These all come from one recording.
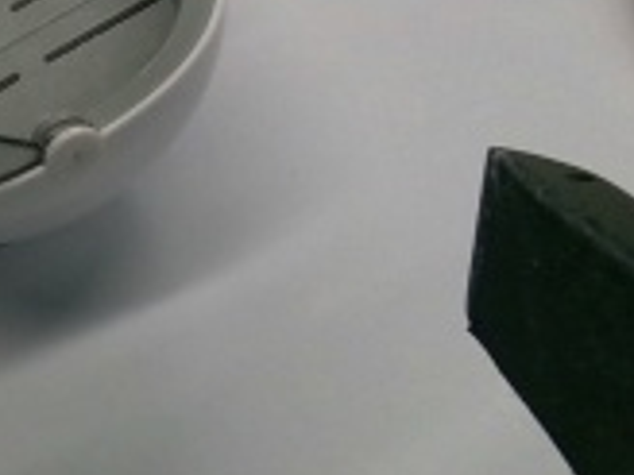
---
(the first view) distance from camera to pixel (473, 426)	17 cm
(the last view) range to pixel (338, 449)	16 cm
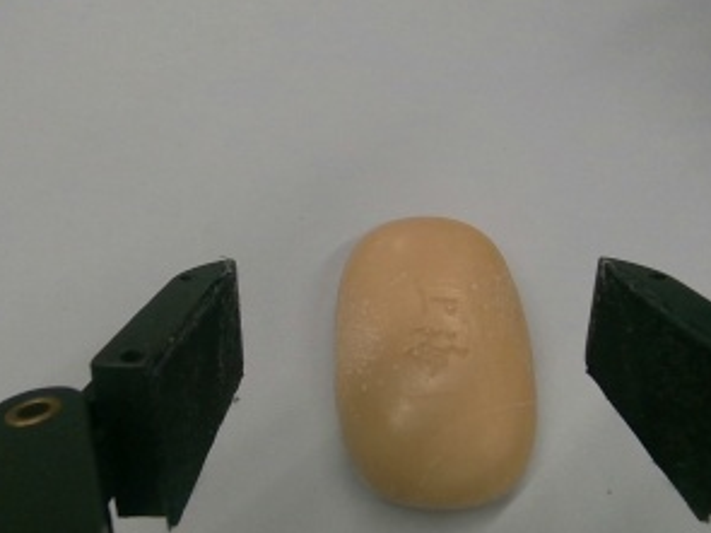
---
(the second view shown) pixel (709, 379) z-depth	7 cm
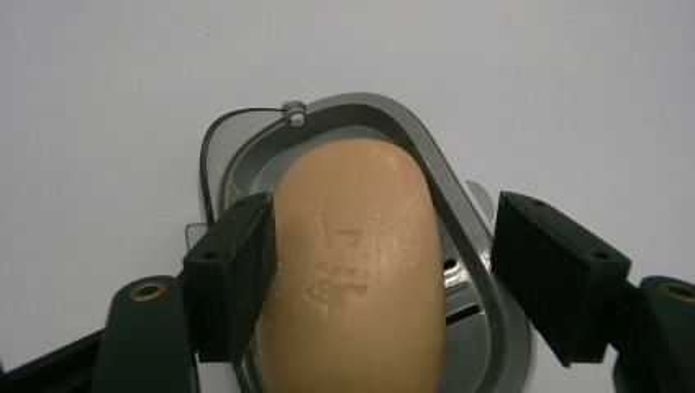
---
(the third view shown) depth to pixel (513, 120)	21 cm
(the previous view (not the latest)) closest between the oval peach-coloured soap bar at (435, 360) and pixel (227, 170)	The oval peach-coloured soap bar at (435, 360)
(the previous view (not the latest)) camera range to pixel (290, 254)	19 cm
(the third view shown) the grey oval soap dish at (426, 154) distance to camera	13 cm
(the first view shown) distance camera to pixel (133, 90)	13 cm
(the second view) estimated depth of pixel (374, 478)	14 cm
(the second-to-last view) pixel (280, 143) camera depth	23 cm
